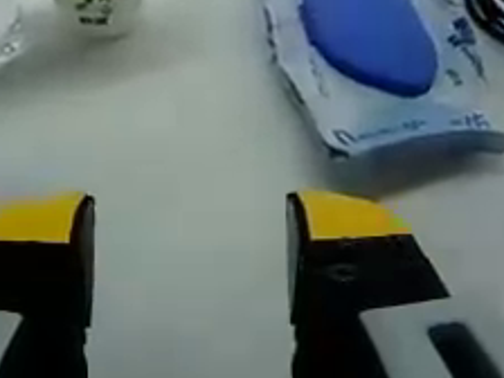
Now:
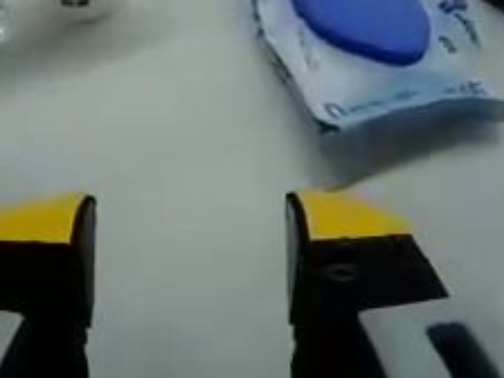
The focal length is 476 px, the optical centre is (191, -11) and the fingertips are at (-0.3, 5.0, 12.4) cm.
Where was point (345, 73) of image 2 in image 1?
[355, 101]
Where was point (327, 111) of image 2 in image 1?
[337, 137]
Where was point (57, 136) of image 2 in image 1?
[71, 148]
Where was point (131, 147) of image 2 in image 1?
[144, 161]
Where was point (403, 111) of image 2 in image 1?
[411, 140]
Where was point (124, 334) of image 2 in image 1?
[128, 340]
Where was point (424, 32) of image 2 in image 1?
[431, 64]
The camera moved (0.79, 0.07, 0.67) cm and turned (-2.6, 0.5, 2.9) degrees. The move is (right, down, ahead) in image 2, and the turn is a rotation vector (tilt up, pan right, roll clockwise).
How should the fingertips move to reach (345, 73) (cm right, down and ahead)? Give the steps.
Match in image 1: (355, 101)
Lens distortion: too large to triangulate
Depth ≈ 22.1 cm
Right of the camera ≈ 7.5 cm
Down from the camera ≈ 4.1 cm
From the fingertips = (right, down, depth) - fingertips = (7.5, 4.1, 22.1) - (-0.3, 5.0, 12.4) = (7.8, -0.9, 9.7) cm
Between the fingers? no
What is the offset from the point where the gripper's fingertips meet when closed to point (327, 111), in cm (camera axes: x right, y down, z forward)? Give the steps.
Match in image 1: (337, 137)
Lens distortion: too large to triangulate
Depth ≈ 19.5 cm
Right of the camera ≈ 5.9 cm
Down from the camera ≈ 5.2 cm
From the fingertips = (right, down, depth) - fingertips = (5.9, 5.2, 19.5) - (-0.3, 5.0, 12.4) = (6.2, 0.2, 7.1) cm
Between the fingers? no
